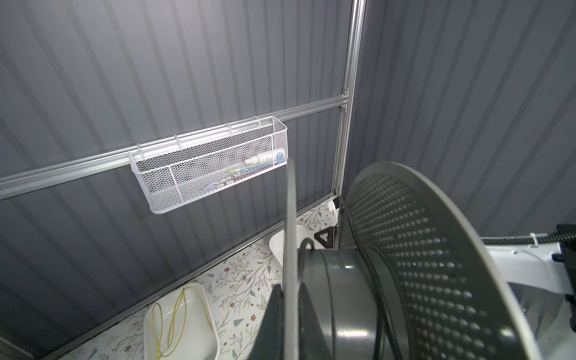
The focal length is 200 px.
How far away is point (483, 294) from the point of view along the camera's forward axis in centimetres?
6.5

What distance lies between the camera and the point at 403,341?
9.5 centimetres

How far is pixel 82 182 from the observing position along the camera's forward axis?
1.526ft

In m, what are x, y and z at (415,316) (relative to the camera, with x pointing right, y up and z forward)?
(0.058, -0.058, 0.092)

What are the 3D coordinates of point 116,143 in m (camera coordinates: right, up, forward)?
(-0.402, 0.080, 0.472)

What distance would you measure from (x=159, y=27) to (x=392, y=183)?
553 millimetres

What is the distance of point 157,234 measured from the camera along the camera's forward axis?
62.2 centimetres

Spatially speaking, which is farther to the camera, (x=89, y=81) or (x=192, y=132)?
(x=192, y=132)

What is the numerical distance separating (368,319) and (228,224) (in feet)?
2.40

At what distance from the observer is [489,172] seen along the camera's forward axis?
56.4 cm

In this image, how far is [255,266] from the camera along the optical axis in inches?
29.43

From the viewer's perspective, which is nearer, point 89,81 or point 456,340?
point 456,340

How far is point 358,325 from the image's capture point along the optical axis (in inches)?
3.85

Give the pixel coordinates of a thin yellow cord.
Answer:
(174,320)

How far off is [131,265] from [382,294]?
757 mm

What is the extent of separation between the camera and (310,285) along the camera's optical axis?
10.6 centimetres

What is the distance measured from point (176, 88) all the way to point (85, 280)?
54.8 centimetres

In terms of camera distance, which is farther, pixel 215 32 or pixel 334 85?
pixel 334 85
